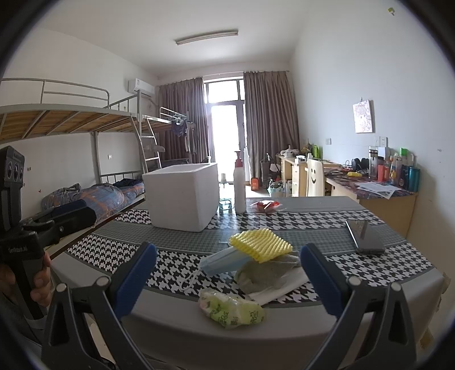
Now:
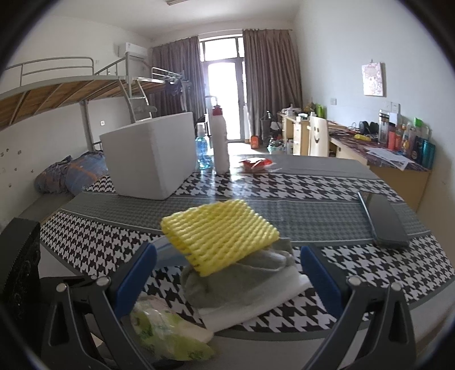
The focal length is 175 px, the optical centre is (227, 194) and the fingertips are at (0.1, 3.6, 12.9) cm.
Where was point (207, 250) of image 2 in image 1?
[261, 250]
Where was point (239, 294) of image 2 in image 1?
[274, 280]
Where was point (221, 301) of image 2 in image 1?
[264, 286]
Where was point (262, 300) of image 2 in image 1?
[287, 285]
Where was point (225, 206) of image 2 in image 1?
[260, 232]
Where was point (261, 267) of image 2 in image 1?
[286, 261]
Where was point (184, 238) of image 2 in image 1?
[248, 245]
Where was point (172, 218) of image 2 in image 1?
[236, 236]
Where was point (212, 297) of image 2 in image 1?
[257, 285]
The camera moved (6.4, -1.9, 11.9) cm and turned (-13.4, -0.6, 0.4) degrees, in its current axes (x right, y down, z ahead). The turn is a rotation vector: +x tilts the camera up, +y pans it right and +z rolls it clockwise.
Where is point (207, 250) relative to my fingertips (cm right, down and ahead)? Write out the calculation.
Same point in image 1: (261, 250)
Lens distortion: small
With the camera's turn undone = (261, 250) rotated by (13.4, 0.6, -0.4) degrees = (262, 207)
Disparity in x = 262 - 207 = 55 px
Pixels from centre = 262 - 227 = 35 px
Depth = (focal length × move right - pixels from centre × move ahead) / disparity = (175 × 6.4 - 35 × 11.9) / 55 = (1120 - 416.5) / 55 = 703.5 / 55 = 12.8 cm
Right of the camera ≈ -1.5 cm
Down from the camera ≈ 4.3 cm
Offset = (right, down, depth) - fingertips = (-1.5, 4.3, 12.8) - (0.1, 3.6, 12.9) = (-1.6, 0.7, -0.1) cm
Would the fingertips close on that exact spot? yes
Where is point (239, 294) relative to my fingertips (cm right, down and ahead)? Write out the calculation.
Same point in image 1: (274, 280)
Lens distortion: large, but it has little effect on this depth
With the camera's turn undone = (274, 280) rotated by (13.4, 0.6, -0.4) degrees = (273, 234)
Disparity in y = 234 - 294 = -60 px
Pixels from centre = 234 - 194 = 40 px
Depth = (focal length × move down - pixels from centre × move ahead) / disparity = (175 × (-1.9) - 40 × 11.9) / (-60) = (-332.5 - 476) / (-60) = -808.5 / (-60) = 13.5 cm
Right of the camera ≈ 1.0 cm
Down from the camera ≈ 8.8 cm
Offset = (right, down, depth) - fingertips = (1.0, 8.8, 13.5) - (0.1, 3.6, 12.9) = (0.9, 5.2, 0.6) cm
Would the fingertips close on that exact spot? no
